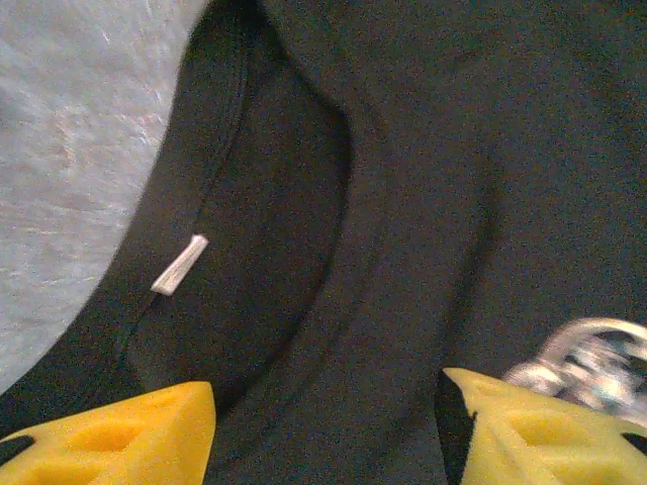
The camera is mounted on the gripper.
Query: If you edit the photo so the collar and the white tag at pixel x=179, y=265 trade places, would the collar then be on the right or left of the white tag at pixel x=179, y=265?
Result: Left
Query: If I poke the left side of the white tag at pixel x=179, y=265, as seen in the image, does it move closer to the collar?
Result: Yes
